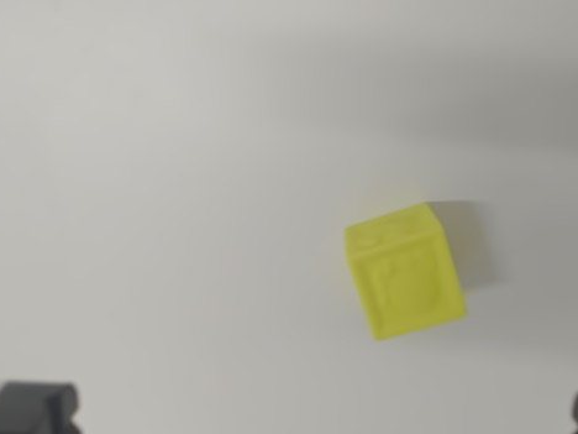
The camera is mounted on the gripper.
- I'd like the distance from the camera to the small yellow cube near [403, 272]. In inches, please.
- The small yellow cube near [403, 272] sits about 13.3in away.
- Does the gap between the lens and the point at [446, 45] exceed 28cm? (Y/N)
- Y
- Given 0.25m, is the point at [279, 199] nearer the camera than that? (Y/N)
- N
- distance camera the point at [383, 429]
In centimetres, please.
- The point at [383, 429] sits about 41.9cm away.
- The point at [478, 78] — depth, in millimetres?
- Its depth is about 354mm.
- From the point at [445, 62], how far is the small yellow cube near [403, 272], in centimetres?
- I get 12.2cm.
